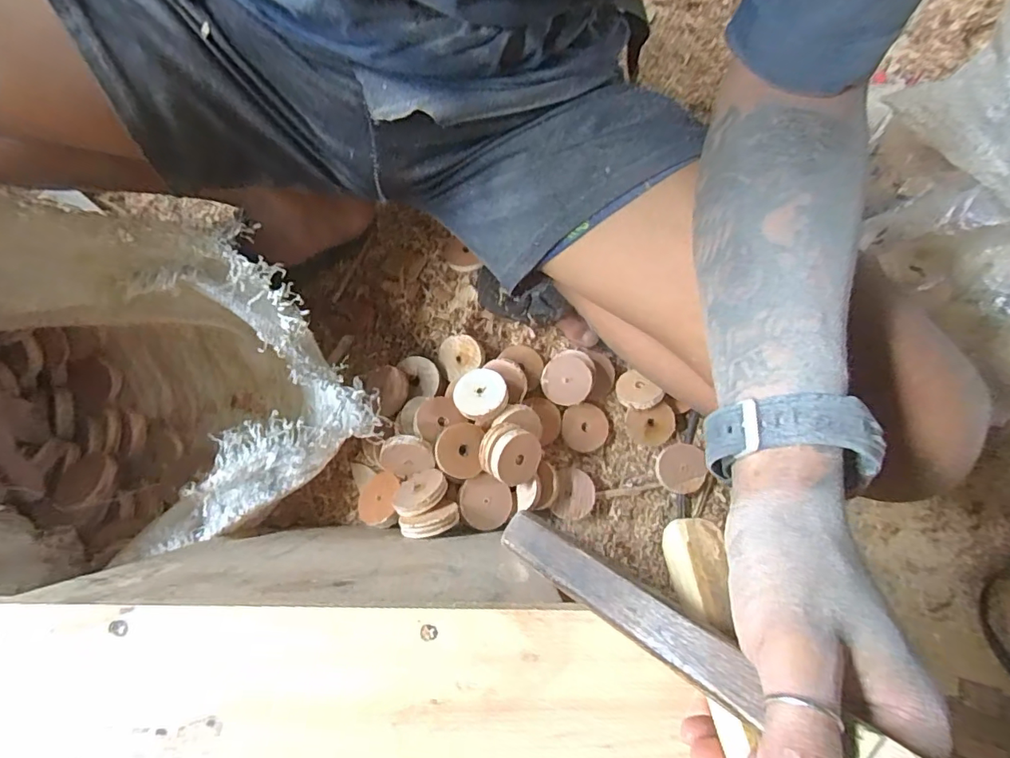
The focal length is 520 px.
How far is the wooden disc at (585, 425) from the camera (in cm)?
55.6
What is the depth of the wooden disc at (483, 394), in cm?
50.5
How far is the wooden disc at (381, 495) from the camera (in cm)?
50.6
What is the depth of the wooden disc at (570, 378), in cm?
54.2
